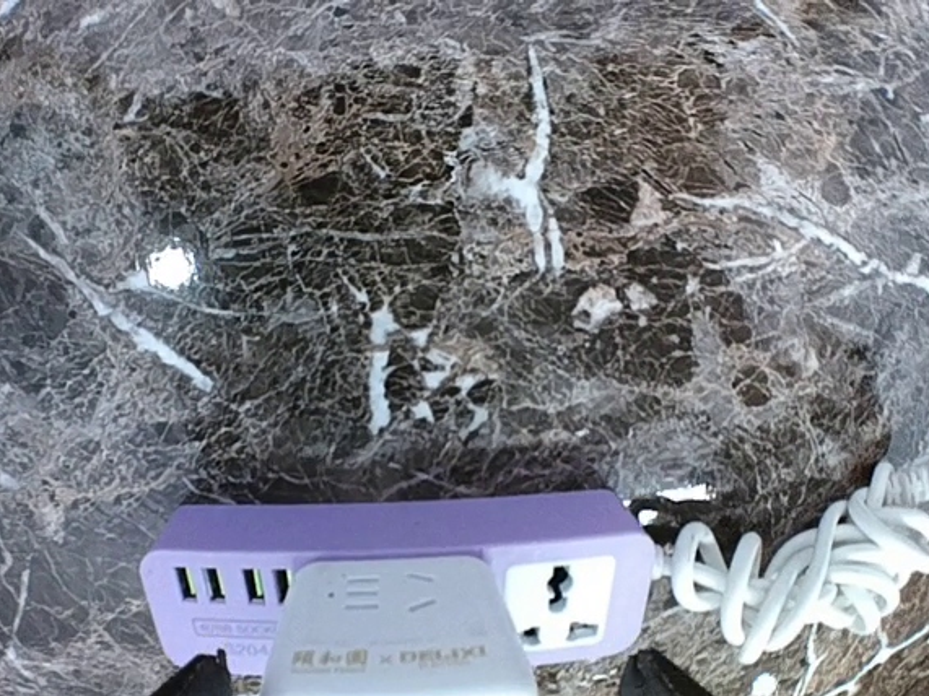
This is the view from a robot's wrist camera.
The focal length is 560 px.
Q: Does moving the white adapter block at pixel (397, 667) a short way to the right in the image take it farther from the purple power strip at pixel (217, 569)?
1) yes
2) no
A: 1
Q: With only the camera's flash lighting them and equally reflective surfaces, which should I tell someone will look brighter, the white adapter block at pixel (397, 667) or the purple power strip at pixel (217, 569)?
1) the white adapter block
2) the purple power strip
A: 1
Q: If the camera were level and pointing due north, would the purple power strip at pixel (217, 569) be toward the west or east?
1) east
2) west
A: 2
